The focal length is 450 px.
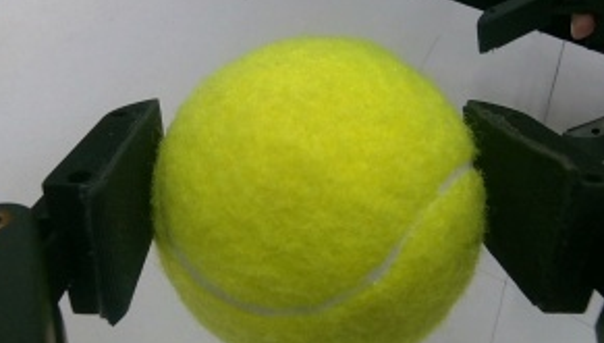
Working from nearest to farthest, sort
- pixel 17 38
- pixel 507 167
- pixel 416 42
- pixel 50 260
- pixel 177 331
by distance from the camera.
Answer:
1. pixel 50 260
2. pixel 507 167
3. pixel 177 331
4. pixel 17 38
5. pixel 416 42

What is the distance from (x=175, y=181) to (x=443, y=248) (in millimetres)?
53

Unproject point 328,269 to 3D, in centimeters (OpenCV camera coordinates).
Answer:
(0.5, 1.7, 7.9)

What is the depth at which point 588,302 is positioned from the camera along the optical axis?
8.5 cm

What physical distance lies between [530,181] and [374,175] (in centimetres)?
3.2

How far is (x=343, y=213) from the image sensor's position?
7.8 cm

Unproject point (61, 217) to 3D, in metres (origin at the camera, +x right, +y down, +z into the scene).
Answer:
(-0.041, 0.008, 0.075)

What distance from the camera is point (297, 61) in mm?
89

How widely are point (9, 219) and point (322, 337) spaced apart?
58 mm

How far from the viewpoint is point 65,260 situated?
0.077m

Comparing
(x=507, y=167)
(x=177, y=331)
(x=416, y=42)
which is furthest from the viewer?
(x=416, y=42)

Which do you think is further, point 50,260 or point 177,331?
point 177,331

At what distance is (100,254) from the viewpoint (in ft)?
0.254

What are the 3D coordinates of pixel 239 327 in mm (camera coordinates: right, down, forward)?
(-12, 30, 86)

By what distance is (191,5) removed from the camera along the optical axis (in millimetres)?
344

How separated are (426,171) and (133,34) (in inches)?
11.30

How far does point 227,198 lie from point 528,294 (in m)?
0.061

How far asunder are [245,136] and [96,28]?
28.3 cm

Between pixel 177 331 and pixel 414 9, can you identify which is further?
pixel 414 9

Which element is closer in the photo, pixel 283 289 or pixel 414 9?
pixel 283 289

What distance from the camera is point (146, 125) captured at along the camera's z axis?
99 mm

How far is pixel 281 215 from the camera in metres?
0.079

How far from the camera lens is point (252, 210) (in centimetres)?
8.0
